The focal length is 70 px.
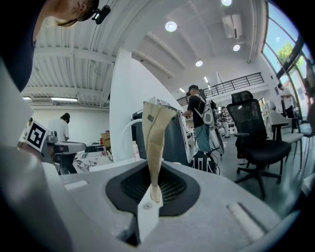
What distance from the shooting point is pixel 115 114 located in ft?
2.710

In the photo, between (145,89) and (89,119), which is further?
(89,119)

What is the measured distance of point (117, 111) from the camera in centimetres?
84.3

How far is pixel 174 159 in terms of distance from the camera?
67.3 centimetres

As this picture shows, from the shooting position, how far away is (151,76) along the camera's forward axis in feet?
8.825

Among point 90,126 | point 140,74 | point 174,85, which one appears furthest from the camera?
point 174,85

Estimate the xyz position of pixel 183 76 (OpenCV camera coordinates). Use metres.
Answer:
(2.199, -4.097, 5.406)

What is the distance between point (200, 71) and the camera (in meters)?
4.503

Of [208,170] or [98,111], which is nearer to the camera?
[208,170]

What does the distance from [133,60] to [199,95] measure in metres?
2.731

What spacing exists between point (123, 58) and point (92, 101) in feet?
10.475

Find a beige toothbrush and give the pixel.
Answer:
(155, 137)

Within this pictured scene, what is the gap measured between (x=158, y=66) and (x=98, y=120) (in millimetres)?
5447

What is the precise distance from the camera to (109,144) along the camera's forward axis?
1745mm

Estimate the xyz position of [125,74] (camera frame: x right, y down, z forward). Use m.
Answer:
(-0.472, -0.771, 0.967)

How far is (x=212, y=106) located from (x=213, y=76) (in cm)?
591.7

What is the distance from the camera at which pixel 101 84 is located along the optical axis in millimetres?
2046

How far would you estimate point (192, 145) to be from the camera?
9.159 ft
